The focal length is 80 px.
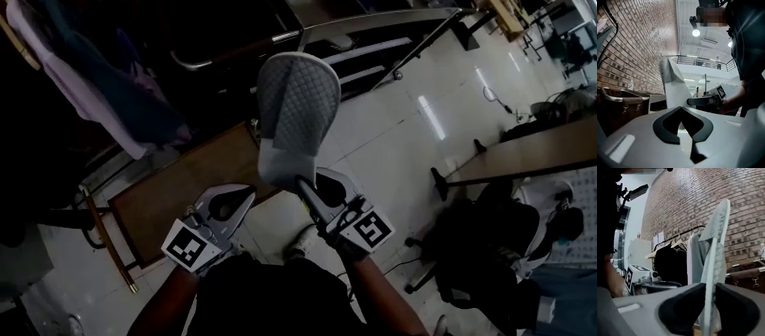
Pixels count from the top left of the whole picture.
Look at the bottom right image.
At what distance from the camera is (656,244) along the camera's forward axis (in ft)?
5.991

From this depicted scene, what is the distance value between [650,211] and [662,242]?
165.6 cm

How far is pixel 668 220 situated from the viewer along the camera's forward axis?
5.104ft

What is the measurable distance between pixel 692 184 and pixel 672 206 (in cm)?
60.3

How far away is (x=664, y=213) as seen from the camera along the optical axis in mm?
1693

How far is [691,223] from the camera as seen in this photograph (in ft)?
3.660

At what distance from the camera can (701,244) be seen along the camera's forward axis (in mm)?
635

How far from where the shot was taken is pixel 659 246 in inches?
51.86

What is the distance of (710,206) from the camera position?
0.891 m

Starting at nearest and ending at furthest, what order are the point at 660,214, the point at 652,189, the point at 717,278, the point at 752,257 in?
the point at 717,278 → the point at 752,257 → the point at 660,214 → the point at 652,189

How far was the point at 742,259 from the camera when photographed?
1.992 feet

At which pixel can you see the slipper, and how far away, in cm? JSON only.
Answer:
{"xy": [717, 244], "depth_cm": 10.6}

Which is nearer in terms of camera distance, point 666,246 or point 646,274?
point 646,274

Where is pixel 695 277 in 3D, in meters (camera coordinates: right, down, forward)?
(0.084, 0.163, 0.478)

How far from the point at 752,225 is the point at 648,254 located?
204.4 centimetres

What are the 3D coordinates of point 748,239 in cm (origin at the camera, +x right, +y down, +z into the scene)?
(66.4, -12.3, 56.0)

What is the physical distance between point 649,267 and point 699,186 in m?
1.937

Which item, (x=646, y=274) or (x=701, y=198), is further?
(x=701, y=198)
